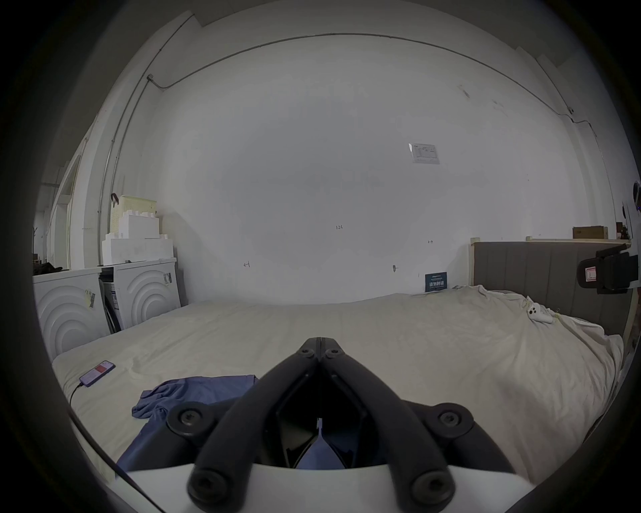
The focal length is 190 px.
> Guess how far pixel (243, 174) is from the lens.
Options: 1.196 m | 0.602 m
1.196 m
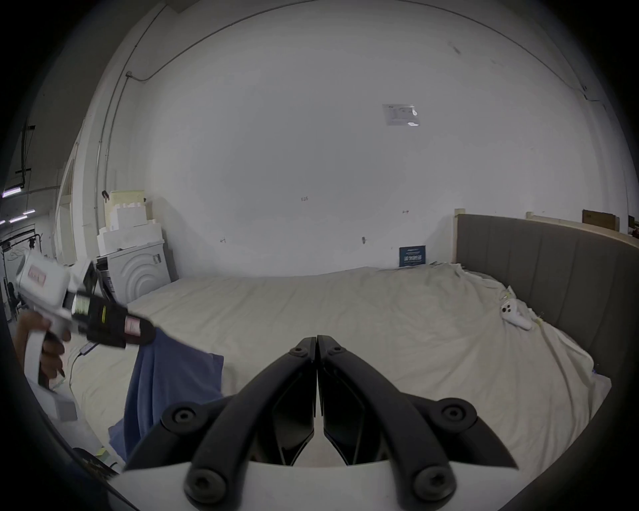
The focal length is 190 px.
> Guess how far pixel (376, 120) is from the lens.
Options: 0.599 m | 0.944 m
0.944 m
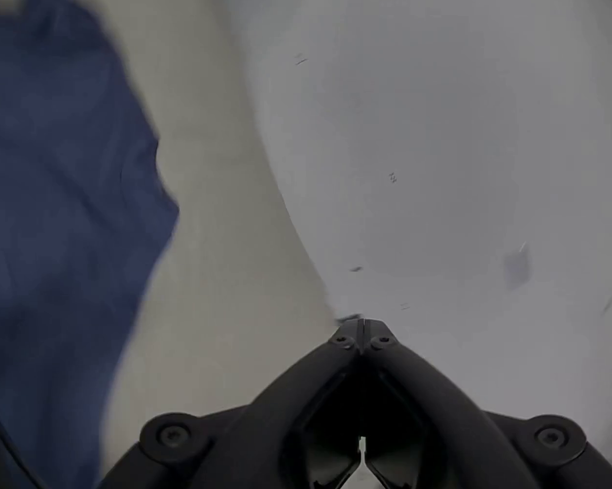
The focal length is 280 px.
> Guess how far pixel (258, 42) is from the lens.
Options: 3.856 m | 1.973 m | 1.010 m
1.010 m
